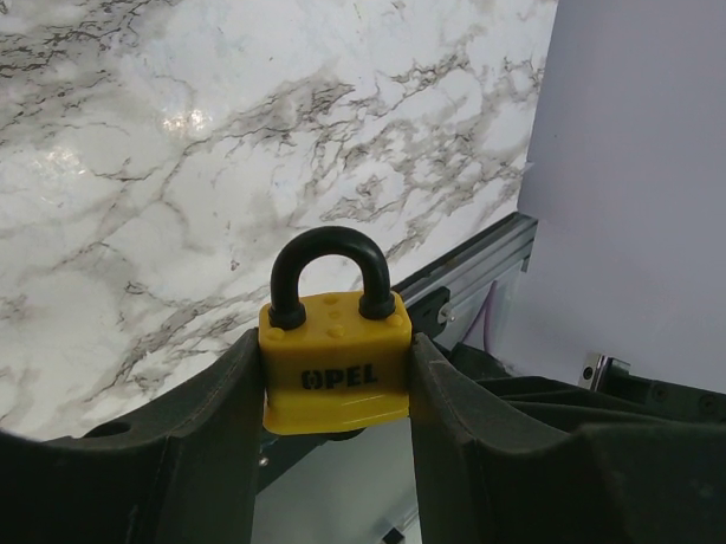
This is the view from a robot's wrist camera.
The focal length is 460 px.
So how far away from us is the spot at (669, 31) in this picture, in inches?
18.4 in

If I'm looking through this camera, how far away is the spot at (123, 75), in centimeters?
23.0 cm

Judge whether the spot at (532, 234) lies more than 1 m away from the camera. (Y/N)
N

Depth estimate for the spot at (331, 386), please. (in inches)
5.2 in

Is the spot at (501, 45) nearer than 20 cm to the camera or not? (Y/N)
N

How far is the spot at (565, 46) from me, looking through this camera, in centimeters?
53.5 cm

